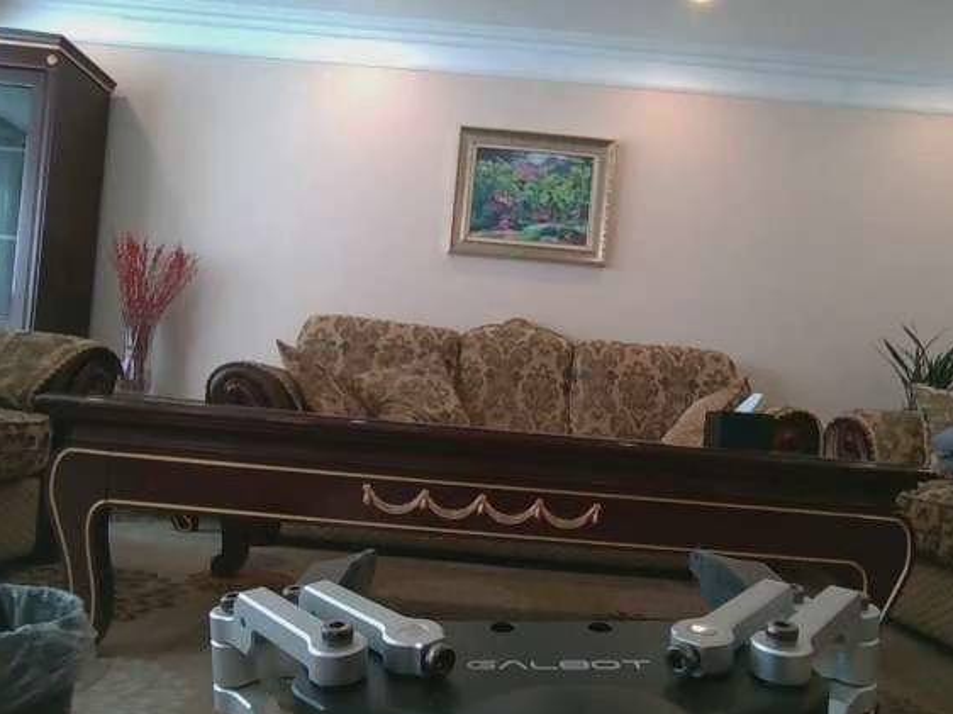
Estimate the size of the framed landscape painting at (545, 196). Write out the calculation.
Actual span ≈ 79.3 cm
Opposite edges: (457, 189), (613, 203)
Span in pixels = sqrt((613 - 457)^2 + (203 - 189)^2) = 157 px
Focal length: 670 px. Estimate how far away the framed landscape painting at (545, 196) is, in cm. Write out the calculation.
Depth = focal length * actual span / span in pixels = 670 * 79.3 / 157 = 338.4 cm
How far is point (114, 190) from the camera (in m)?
3.381
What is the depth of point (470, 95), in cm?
340.6
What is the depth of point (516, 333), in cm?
313.9
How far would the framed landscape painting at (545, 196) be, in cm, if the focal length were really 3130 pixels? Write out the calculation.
Depth = focal length * actual span / span in pixels = 3130 * 79.3 / 157 = 1580.9 cm
